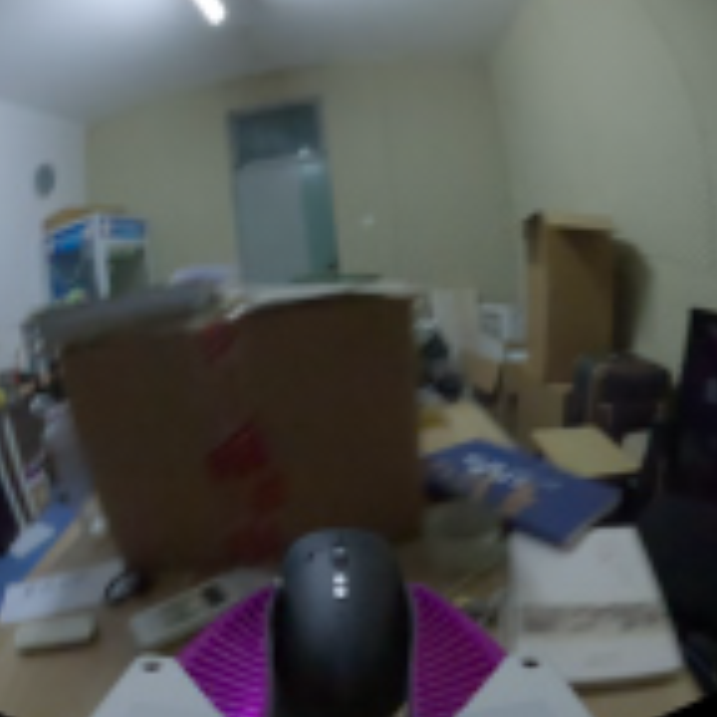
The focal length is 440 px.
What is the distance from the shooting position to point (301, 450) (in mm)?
469

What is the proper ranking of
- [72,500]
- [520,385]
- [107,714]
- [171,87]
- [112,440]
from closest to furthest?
[107,714]
[112,440]
[72,500]
[520,385]
[171,87]

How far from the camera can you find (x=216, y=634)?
102mm

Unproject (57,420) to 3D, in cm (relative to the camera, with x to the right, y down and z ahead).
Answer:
(-43.5, 7.5, 51.7)

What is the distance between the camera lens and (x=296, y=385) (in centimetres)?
45.5

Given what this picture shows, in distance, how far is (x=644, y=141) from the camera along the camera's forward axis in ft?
4.695

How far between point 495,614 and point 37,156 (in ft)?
13.828

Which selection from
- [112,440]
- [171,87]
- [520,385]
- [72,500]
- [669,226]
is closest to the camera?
[112,440]

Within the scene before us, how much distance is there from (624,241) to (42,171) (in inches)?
167.10

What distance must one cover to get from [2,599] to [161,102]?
4157 millimetres

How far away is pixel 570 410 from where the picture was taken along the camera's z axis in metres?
1.757

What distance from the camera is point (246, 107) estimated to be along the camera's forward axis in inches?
132.07

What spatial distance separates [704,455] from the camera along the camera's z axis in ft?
2.913

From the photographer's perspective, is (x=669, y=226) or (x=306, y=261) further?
(x=306, y=261)

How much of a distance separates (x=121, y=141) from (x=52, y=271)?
1.515 m

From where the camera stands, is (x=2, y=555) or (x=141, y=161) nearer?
(x=2, y=555)

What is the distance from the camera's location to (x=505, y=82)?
2.910 m

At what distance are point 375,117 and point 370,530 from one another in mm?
3680

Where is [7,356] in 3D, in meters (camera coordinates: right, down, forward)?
(-2.532, -0.130, 2.401)

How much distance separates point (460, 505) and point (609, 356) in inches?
61.57

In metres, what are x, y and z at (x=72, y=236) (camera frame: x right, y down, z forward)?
(-2.212, -1.058, 2.798)

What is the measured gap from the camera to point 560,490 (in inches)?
21.66

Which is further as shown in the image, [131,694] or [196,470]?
[196,470]
